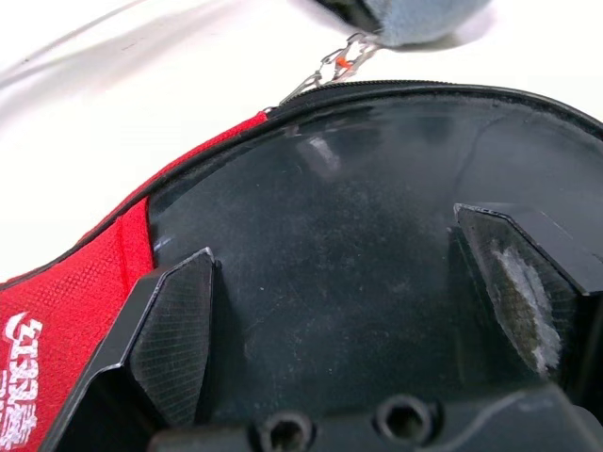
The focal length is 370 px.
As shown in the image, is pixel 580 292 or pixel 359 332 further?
pixel 359 332

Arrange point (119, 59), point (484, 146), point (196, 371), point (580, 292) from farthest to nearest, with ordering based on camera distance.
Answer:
point (119, 59)
point (484, 146)
point (196, 371)
point (580, 292)

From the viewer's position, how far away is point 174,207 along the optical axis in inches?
4.57

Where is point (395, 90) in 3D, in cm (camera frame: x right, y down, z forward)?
(3.4, -4.7, 12.8)

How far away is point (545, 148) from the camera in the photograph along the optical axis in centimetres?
11.5

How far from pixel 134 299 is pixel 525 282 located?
0.249 feet

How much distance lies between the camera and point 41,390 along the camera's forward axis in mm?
99

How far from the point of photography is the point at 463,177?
112mm

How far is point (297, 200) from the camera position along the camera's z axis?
11.3 cm

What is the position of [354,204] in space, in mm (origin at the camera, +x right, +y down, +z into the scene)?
(17, -6, 111)

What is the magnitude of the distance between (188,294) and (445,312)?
0.063 meters

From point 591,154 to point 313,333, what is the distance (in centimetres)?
10.0

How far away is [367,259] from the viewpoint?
0.103m

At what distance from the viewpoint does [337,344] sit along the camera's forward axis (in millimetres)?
93

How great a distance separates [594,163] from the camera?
110mm

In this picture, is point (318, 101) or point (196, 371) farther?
point (318, 101)

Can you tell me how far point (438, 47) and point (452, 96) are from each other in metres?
0.058

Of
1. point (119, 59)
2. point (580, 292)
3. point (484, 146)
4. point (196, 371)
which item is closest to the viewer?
point (580, 292)

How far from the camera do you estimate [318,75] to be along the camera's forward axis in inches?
6.38

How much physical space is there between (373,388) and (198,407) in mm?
40

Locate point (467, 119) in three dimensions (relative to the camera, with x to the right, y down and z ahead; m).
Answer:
(0.057, -0.036, 0.122)

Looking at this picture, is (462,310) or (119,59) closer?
(462,310)

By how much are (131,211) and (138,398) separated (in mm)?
67
